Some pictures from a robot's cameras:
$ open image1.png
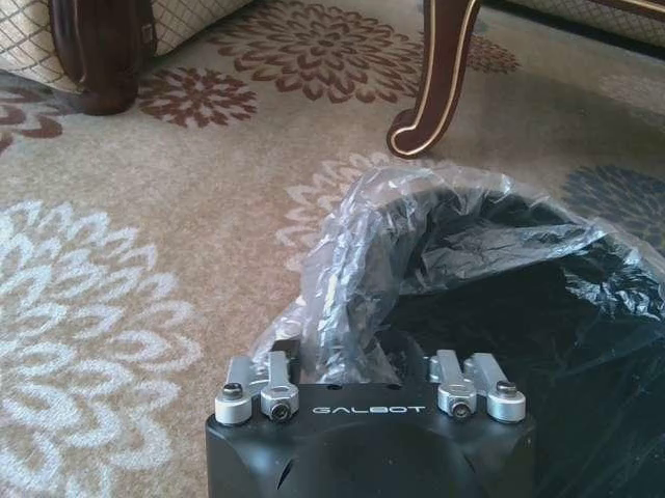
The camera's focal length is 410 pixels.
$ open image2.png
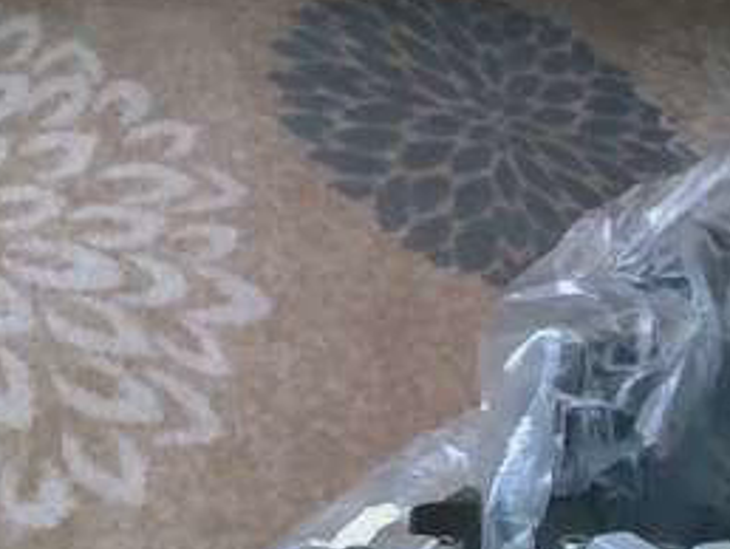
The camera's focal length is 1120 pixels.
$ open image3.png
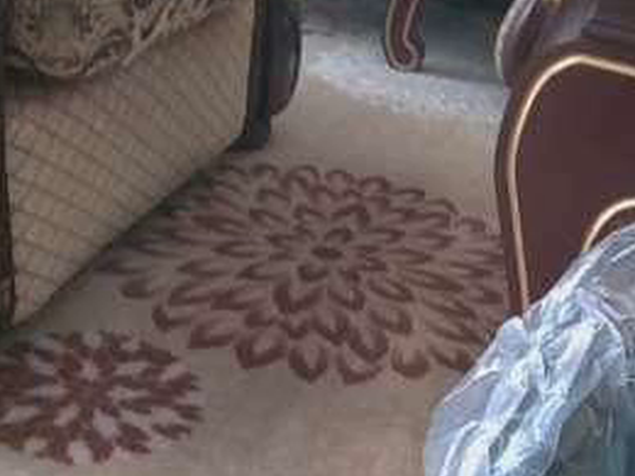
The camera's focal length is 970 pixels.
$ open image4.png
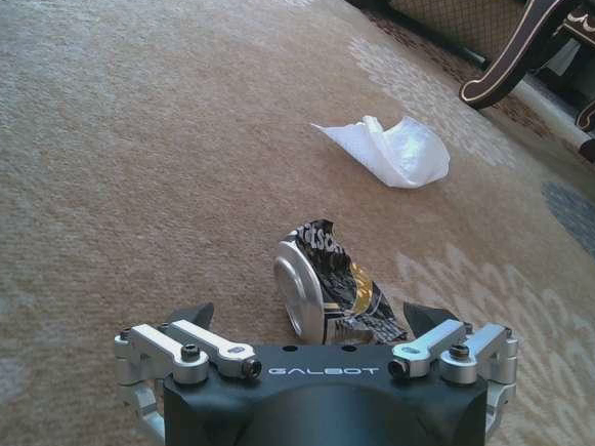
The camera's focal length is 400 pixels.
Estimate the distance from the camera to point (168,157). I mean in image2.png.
74.4 centimeters.

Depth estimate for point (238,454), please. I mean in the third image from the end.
61.0 centimeters.

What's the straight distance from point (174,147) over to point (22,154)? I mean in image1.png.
20.1 centimeters.

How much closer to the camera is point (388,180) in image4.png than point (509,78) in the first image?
62.8 centimeters.

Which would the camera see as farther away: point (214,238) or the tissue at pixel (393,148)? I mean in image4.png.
The tissue at pixel (393,148).

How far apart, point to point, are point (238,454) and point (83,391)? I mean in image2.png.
8.9 centimeters.

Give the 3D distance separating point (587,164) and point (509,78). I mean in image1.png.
37.8 centimeters.

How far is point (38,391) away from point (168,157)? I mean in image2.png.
20.7 centimeters.

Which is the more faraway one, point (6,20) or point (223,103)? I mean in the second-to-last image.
Point (223,103).

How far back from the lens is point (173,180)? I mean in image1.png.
59.1 centimeters.

